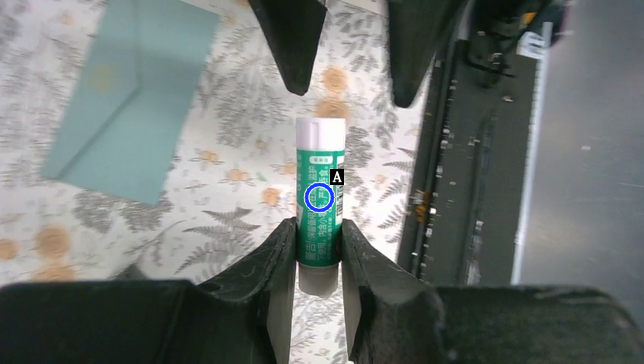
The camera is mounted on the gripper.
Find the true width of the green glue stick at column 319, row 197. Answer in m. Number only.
0.018
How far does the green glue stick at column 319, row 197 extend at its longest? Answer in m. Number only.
0.073
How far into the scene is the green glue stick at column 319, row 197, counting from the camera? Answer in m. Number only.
0.127
